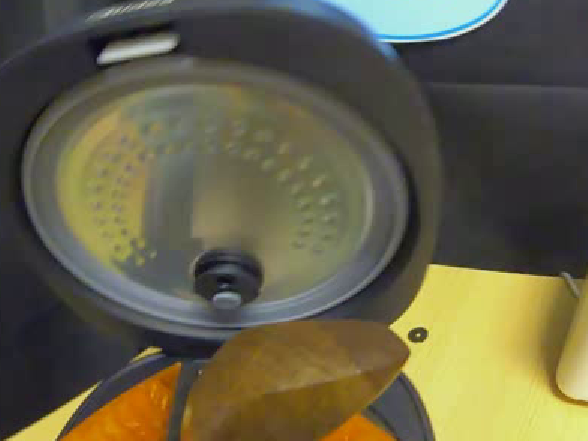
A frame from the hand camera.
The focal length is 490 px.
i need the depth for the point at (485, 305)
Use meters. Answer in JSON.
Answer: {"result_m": 0.567}
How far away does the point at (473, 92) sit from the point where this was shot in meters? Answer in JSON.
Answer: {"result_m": 0.588}
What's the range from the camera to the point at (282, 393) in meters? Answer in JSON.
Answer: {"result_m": 0.085}
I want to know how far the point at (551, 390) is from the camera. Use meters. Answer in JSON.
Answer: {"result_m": 0.412}
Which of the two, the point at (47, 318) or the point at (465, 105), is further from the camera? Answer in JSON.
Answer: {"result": "point at (47, 318)"}
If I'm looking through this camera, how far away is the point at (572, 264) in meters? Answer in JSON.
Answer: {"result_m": 0.664}
